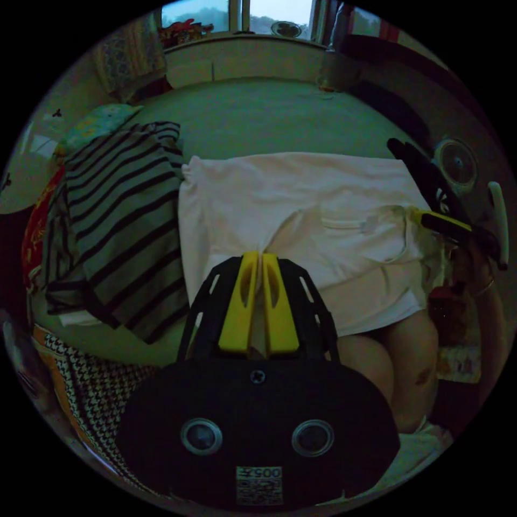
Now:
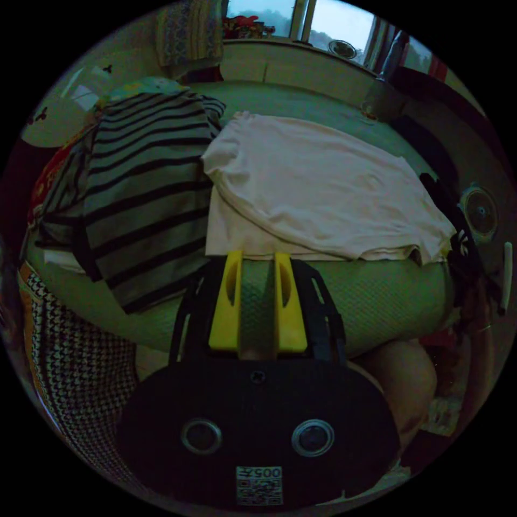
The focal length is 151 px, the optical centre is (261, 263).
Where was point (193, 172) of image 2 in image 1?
[169, 210]
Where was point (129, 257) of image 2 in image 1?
[138, 300]
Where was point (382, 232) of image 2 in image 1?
[352, 218]
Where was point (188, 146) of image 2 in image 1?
[156, 186]
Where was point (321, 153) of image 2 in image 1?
[282, 151]
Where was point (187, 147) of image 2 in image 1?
[155, 189]
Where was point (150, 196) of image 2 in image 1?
[139, 246]
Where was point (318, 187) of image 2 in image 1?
[283, 190]
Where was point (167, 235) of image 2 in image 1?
[163, 274]
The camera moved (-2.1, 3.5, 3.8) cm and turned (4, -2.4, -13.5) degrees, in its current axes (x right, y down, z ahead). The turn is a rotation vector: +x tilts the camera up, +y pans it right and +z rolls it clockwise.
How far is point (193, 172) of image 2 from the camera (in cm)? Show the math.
In image 1: (169, 210)
Lens distortion: too large to triangulate
Depth by eye ≈ 18.9 cm
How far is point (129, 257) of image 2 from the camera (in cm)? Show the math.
In image 1: (138, 300)
Lens distortion: too large to triangulate
Depth by eye ≈ 16.0 cm
